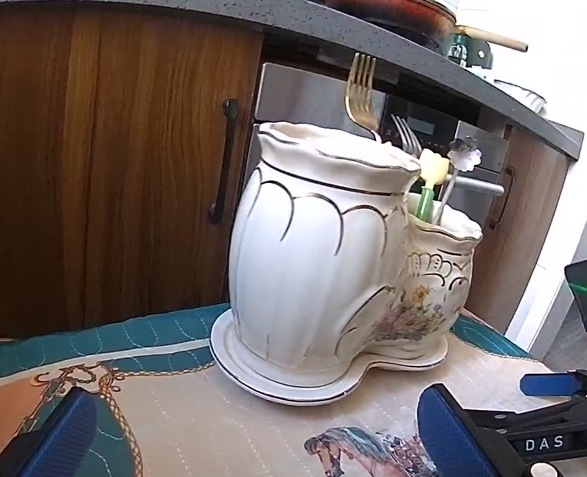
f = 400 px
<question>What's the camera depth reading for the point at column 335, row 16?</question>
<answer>43.2 centimetres</answer>
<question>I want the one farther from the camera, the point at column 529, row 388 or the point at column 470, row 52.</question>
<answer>The point at column 470, row 52</answer>
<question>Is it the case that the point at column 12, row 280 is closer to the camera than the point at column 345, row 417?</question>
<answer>No</answer>
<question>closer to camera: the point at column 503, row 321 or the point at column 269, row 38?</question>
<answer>The point at column 269, row 38</answer>
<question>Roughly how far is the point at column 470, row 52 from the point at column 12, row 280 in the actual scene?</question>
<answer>128.3 centimetres</answer>
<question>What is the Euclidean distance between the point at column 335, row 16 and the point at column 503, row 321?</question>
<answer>107.4 centimetres</answer>
